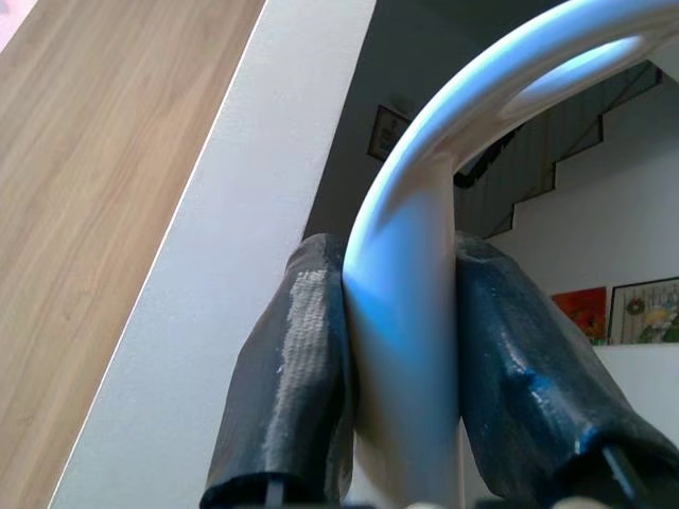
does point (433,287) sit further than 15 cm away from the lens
No
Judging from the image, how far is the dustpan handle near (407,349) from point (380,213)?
2.2 cm
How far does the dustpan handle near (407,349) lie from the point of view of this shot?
6.8 cm
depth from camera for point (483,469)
6.2 cm
